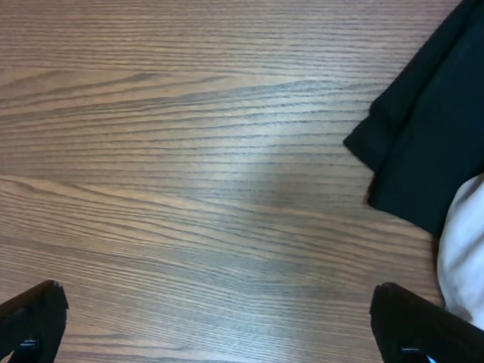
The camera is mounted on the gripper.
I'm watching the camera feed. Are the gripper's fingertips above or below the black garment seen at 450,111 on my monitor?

The gripper's fingertips appear below the black garment seen at 450,111 in the picture.

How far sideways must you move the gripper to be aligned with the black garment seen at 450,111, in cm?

Probably 18.4 centimetres right.

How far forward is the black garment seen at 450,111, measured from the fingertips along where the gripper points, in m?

About 0.187 metres, forward only.

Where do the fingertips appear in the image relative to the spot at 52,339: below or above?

In the image, the fingertips are above the spot at 52,339.

